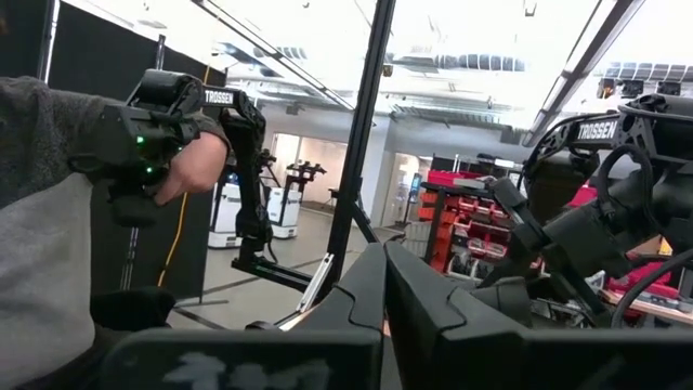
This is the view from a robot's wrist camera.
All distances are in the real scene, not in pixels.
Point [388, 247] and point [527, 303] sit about 0.3 m from each other.
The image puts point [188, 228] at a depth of 2.3 m.
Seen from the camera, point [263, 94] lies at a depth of 5.1 m.
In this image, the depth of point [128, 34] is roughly 1.8 m.
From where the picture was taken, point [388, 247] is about 0.1 m away.
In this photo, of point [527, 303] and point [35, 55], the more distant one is point [35, 55].
